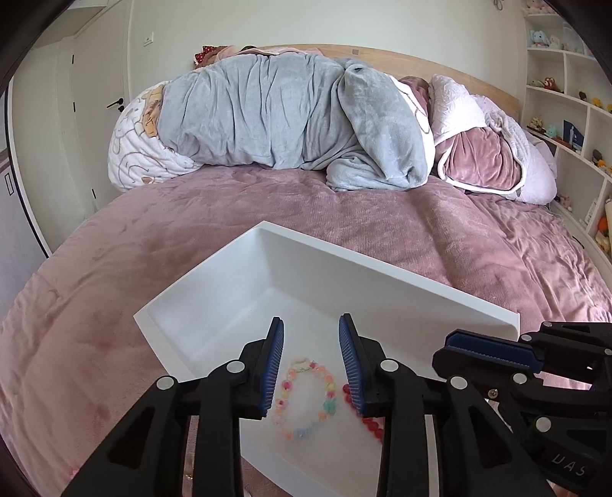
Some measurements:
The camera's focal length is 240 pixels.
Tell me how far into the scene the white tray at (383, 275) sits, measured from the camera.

19 cm

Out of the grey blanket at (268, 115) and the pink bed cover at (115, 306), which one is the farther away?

The grey blanket

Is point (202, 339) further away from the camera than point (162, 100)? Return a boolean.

False

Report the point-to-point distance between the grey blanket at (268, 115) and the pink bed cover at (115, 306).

62 cm

